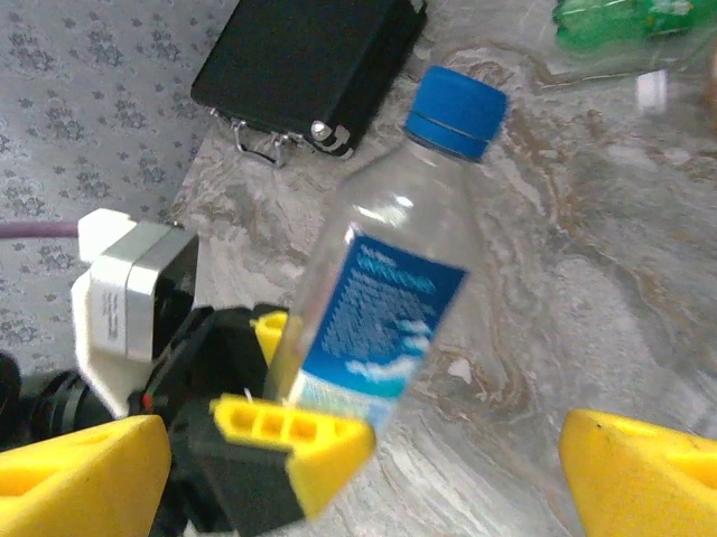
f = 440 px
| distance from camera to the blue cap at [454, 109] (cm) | 13.1 |
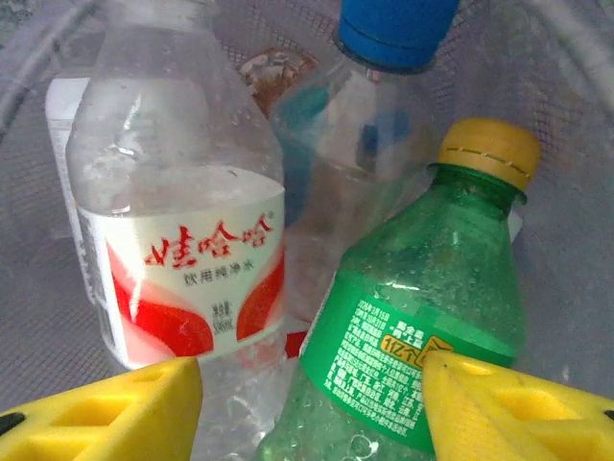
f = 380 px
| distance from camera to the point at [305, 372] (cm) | 11.4 |
